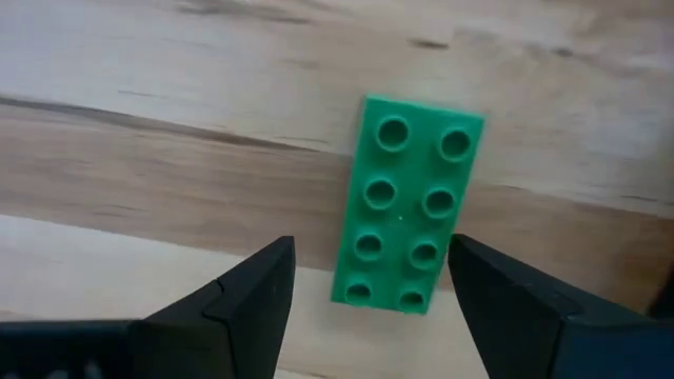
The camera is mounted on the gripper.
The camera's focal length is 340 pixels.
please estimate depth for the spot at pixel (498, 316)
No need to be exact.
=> 8 cm
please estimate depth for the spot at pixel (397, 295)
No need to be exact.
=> 11 cm
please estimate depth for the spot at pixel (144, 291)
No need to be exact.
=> 13 cm
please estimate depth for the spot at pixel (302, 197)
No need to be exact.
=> 12 cm
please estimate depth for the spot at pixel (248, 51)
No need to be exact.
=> 10 cm
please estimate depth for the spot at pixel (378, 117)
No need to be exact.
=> 9 cm
